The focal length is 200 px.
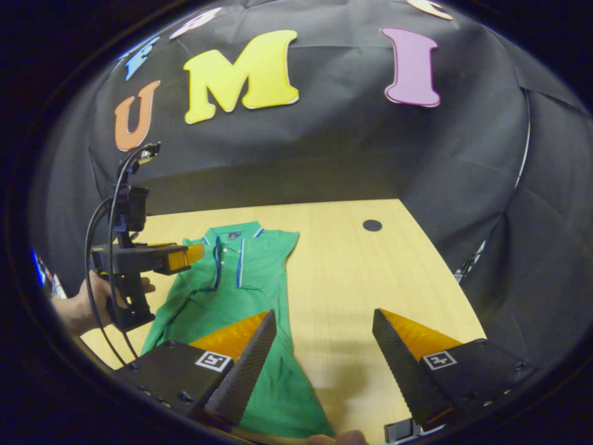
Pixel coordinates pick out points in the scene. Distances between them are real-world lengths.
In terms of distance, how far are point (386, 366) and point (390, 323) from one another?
0.670 ft

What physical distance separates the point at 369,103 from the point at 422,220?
45.1 cm

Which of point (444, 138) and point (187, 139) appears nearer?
point (444, 138)

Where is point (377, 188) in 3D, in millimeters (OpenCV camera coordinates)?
(249, -123, 568)

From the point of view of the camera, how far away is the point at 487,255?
49.0 centimetres

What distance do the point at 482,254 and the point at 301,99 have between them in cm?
90.6

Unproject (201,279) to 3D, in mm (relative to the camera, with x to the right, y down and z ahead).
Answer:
(-213, 137, 383)

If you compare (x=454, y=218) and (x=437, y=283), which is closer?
(x=437, y=283)

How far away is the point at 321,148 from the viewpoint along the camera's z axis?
0.478 m

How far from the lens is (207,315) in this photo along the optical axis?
0.306m

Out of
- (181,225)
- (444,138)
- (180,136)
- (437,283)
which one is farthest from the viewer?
(181,225)

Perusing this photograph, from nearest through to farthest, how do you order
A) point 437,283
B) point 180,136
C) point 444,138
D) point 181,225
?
point 437,283
point 444,138
point 180,136
point 181,225

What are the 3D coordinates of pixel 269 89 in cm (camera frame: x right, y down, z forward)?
(-8.3, -37.1, 38.2)

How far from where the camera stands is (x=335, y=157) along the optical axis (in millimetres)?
495

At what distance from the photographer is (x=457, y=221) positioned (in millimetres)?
479

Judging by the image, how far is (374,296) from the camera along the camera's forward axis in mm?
315

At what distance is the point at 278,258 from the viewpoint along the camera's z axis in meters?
0.426

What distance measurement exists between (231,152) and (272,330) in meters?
0.513

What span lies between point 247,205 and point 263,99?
1.253 ft

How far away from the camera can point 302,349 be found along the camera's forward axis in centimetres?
24.9

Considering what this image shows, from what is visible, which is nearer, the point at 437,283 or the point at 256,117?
the point at 437,283

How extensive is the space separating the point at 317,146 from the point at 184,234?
19.43 inches

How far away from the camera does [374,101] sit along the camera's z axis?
36.1 cm
